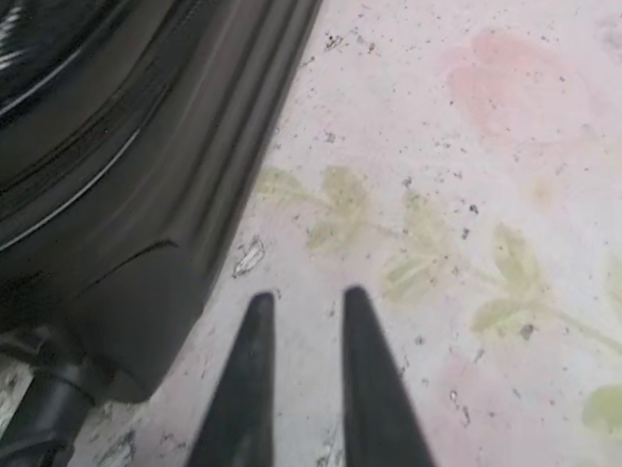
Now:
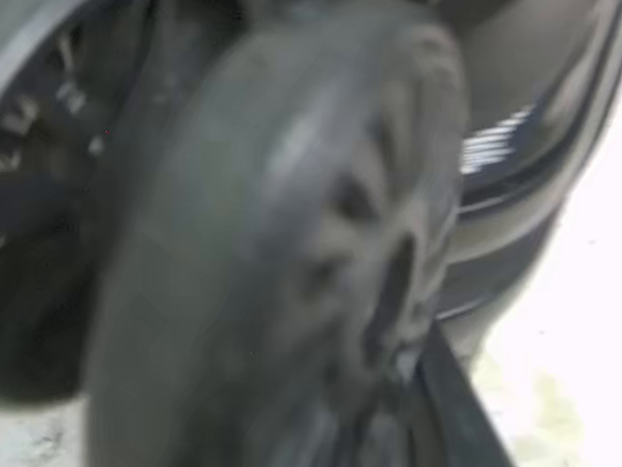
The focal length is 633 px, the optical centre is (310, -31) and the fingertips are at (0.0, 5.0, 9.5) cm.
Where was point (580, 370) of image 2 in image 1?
[364, 154]
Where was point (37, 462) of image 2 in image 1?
out of view
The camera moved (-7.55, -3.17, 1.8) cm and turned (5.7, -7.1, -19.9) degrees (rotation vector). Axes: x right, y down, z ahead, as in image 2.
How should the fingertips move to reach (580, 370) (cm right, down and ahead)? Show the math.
Same point in image 1: (364, 154)
Lens distortion: small
With the camera's turn undone = (364, 154) rotated by (-5.7, 7.1, 19.9) degrees = (365, 248)
Shift in x = 365 - 580 = -215 px
Pixels from centre = 365 - 310 = 55 px
Depth = (focal length · move right - pixels from centre · move ahead) / shift = (633 · (-7.55) - 55 · 1.8) / (-215) = (-4779.15 - 99) / (-215) = -4878.15 / (-215) = 22.7 cm
Right of the camera ≈ 9.7 cm
Down from the camera ≈ 13.5 cm
From the fingertips = (right, down, depth) - fingertips = (9.7, 13.5, 22.7) - (0.0, 5.0, 9.5) = (9.7, 8.5, 13.2) cm
Would closing now pinch that exact spot? no
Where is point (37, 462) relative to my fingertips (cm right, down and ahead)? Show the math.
Same point in image 1: out of view, so can't triangulate
Depth by eye ≈ 19.9 cm
Right of the camera ≈ -8.6 cm
Down from the camera ≈ 14.6 cm
From the fingertips = (right, down, depth) - fingertips = (-8.6, 14.6, 19.9) - (0.0, 5.0, 9.5) = (-8.6, 9.6, 10.4) cm
Would closing now pinch that exact spot? no
